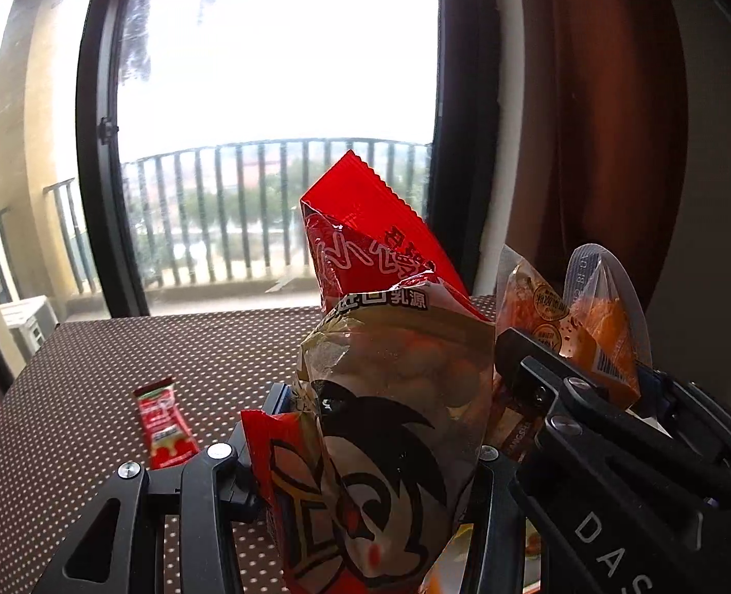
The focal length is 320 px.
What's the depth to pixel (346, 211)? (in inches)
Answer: It's roughly 5.1 in from the lens.
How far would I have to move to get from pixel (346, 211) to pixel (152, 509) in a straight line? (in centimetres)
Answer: Around 12.8 cm, point to point.
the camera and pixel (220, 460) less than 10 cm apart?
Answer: yes
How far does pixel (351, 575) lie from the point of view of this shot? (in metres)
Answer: It's 0.062 m away.
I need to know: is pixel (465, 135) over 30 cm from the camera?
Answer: yes
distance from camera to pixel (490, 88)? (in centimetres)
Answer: The depth is 49.1 cm.
